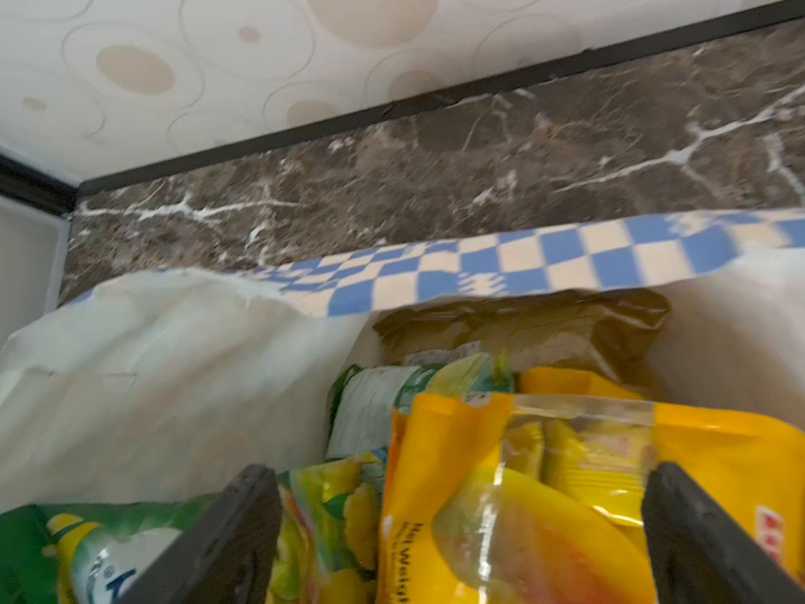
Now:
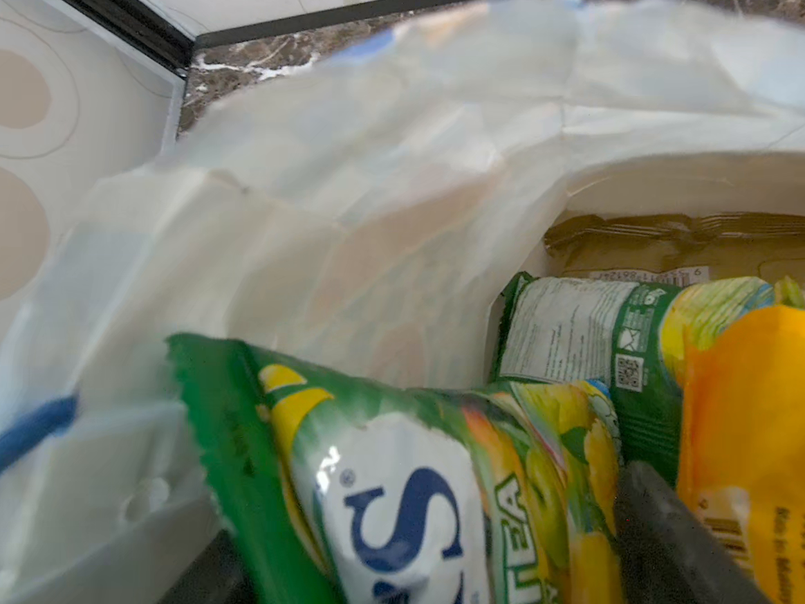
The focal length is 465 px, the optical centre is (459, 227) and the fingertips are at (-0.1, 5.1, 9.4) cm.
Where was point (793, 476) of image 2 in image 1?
[414, 500]
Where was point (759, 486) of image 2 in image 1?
[398, 512]
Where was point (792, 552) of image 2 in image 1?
[398, 547]
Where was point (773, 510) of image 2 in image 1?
[401, 525]
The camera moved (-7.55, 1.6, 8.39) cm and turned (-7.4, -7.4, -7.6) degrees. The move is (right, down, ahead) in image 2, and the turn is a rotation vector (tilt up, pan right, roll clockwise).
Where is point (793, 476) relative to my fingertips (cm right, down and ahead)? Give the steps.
Same point in image 1: (414, 500)
Lens distortion: small
Without the rotation = (414, 500) rotated by (7.4, 7.4, 7.6) degrees = (446, 419)
Shift in x = 446 - 793 = -347 px
Pixels from centre = 446 - 459 = -13 px
Depth = (focal length * move right - pixels from centre * move ahead) / shift = (465 * (-7.55) - (-13) * 8.39) / (-347) = (-3510.75 - (-109.07)) / (-347) = -3401.68 / (-347) = 9.8 cm
Right of the camera ≈ 7.1 cm
Down from the camera ≈ 4.9 cm
From the fingertips = (right, down, depth) - fingertips = (7.1, 4.9, 9.8) - (-0.1, 5.1, 9.4) = (7.2, -0.2, 0.4) cm
Is that point where the fingertips would close? no
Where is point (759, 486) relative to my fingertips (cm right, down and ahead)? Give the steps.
Same point in image 1: (398, 512)
Lens distortion: small
Without the rotation = (398, 512) rotated by (7.4, 7.4, 7.6) degrees = (430, 427)
Shift in x = 430 - 759 = -329 px
Pixels from centre = 430 - 459 = -29 px
Depth = (focal length * move right - pixels from centre * move ahead) / shift = (465 * (-7.55) - (-29) * 8.39) / (-329) = (-3510.75 - (-243.31)) / (-329) = -3267.44 / (-329) = 9.9 cm
Right of the camera ≈ 6.5 cm
Down from the camera ≈ 5.2 cm
From the fingertips = (right, down, depth) - fingertips = (6.5, 5.2, 9.9) - (-0.1, 5.1, 9.4) = (6.6, 0.1, 0.5) cm
Is that point where the fingertips would close? no
